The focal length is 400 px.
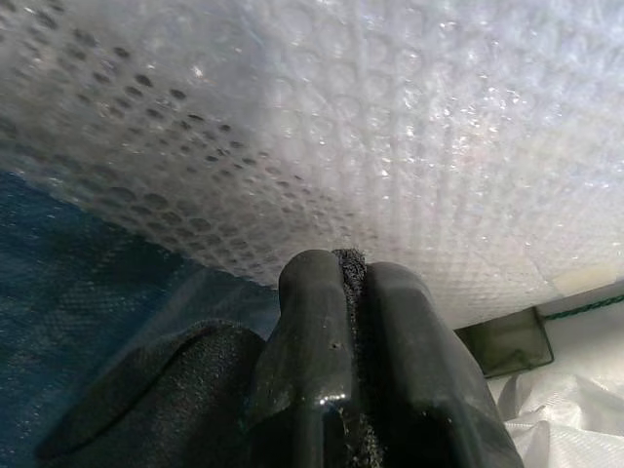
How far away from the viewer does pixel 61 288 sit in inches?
6.84

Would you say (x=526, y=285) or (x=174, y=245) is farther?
(x=526, y=285)

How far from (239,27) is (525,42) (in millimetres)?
68

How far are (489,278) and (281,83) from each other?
17.4 centimetres

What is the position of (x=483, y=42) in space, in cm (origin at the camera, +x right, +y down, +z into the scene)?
(4.0, -4.6, 9.4)

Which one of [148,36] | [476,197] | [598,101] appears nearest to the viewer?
[148,36]

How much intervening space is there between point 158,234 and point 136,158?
4.2 centimetres

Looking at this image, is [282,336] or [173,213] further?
[173,213]

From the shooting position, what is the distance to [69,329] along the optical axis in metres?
0.197

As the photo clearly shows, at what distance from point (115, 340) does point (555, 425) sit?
33.8 cm

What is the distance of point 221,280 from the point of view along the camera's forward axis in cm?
18.9

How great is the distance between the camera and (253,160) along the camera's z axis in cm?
11.9

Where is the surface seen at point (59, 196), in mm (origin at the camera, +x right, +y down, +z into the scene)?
(-81, -12, 126)

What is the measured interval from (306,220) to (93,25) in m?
0.088

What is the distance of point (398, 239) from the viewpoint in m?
0.167

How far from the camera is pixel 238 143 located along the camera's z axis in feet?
0.371

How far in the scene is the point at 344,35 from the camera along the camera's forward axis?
8.9cm

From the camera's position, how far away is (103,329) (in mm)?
204

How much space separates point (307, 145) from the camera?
116 millimetres

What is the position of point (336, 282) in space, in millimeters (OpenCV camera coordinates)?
(4, 9, 78)

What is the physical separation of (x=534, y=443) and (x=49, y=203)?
14.65 inches

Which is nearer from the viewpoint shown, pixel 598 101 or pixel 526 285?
pixel 598 101

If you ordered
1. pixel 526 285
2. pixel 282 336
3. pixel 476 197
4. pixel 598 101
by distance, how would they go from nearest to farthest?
pixel 282 336, pixel 598 101, pixel 476 197, pixel 526 285
